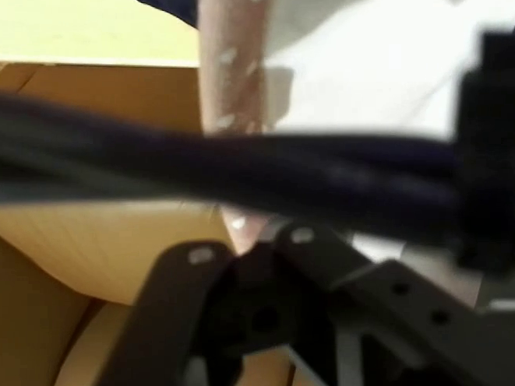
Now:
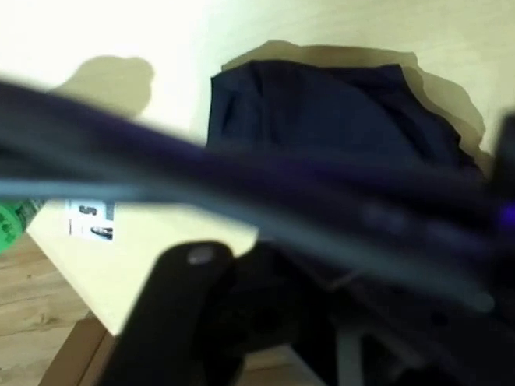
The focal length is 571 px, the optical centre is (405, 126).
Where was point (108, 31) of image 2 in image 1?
out of view
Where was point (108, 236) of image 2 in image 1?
out of view
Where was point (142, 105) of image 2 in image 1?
out of view
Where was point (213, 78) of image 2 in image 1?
out of view
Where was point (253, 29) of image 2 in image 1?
out of view
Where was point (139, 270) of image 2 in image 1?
out of view
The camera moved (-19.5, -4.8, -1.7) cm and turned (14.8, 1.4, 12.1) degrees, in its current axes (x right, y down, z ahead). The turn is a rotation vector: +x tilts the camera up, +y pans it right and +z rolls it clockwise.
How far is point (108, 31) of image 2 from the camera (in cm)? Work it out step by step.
In image 1: out of view, so can't triangulate
Estimated depth ≈ 53.4 cm
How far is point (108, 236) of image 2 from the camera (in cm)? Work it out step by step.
In image 1: out of view, so can't triangulate
Estimated depth ≈ 67.9 cm
